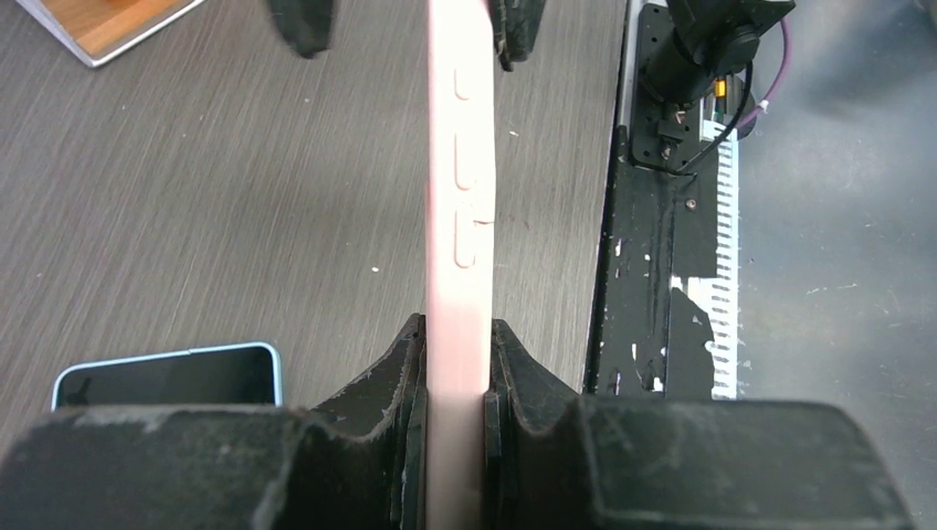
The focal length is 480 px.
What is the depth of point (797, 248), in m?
0.467
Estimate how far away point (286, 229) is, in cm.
40.1
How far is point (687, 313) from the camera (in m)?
0.429
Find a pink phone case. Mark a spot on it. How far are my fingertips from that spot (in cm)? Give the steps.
Where the fingertips would meet: pixel (458, 325), depth ≈ 14.9 cm
Pink phone case: pixel (460, 187), depth ≈ 8.5 cm
Forward = object depth - fingertip depth = 8.5 - 14.9 = -6.4 cm
Right of the fingertips ≈ 0.2 cm
Down from the fingertips ≈ -3.2 cm
Distance = √(forward² + right² + down²) = √((-6.4)² + 0.2² + (-3.2)²) = 7.2 cm
